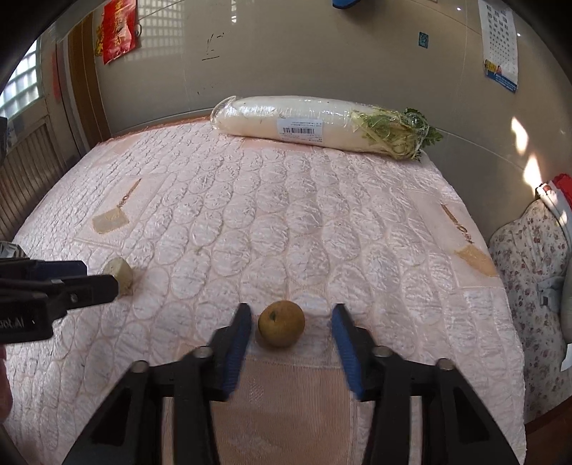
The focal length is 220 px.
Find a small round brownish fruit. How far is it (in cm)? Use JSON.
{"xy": [281, 323], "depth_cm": 10.5}
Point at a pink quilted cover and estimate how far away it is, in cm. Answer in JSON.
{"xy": [286, 221], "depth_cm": 18.1}
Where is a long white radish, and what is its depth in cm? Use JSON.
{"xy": [321, 123], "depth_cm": 23.4}
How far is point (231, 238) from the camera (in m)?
0.169
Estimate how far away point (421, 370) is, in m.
0.063
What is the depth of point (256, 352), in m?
0.114
